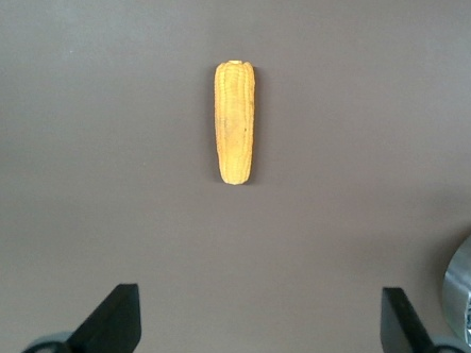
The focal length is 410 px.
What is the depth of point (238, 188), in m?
0.57
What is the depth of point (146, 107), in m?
0.55
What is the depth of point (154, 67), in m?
0.54
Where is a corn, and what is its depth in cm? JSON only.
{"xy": [233, 80], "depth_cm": 50.3}
